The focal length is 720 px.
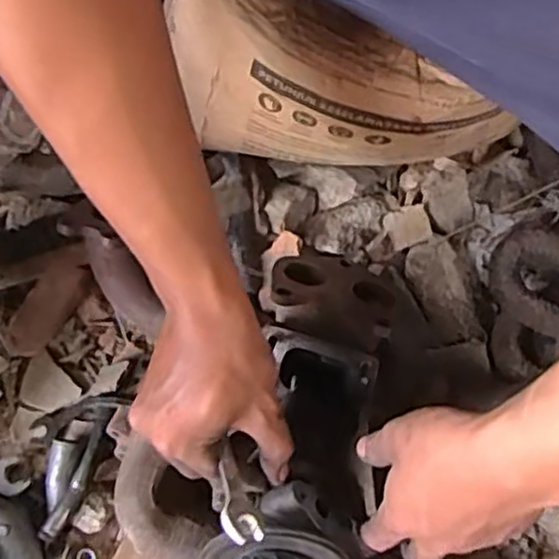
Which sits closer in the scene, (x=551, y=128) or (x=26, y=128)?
(x=551, y=128)

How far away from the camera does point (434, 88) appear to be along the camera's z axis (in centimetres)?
49.8

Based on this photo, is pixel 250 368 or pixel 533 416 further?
pixel 250 368

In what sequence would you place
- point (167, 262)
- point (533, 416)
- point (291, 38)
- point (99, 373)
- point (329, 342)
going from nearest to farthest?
point (533, 416), point (167, 262), point (291, 38), point (329, 342), point (99, 373)

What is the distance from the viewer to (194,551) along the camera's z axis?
20.03 inches

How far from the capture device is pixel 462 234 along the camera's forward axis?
2.138 ft

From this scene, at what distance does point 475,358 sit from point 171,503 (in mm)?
283

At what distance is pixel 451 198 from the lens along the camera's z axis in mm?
641

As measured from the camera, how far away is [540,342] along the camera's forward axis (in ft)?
2.008

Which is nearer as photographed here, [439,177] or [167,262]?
[167,262]

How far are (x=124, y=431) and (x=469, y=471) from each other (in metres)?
0.283

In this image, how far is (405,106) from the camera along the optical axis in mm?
506

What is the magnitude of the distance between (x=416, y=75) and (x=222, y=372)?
24.7 cm

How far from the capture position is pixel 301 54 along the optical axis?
0.495 meters

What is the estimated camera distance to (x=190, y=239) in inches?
15.03

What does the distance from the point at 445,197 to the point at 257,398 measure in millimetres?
303

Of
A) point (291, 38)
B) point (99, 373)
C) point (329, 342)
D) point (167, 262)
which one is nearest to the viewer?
point (167, 262)

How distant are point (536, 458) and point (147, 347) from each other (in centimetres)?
39.8

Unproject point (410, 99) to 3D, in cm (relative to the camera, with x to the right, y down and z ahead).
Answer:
(9.0, -12.4, 50.2)

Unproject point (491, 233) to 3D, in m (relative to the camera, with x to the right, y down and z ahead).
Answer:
(0.191, -0.042, 0.653)

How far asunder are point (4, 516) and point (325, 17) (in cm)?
44.1

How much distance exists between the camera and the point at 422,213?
0.647m

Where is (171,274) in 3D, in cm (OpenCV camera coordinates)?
(-5.9, -0.3, 39.3)
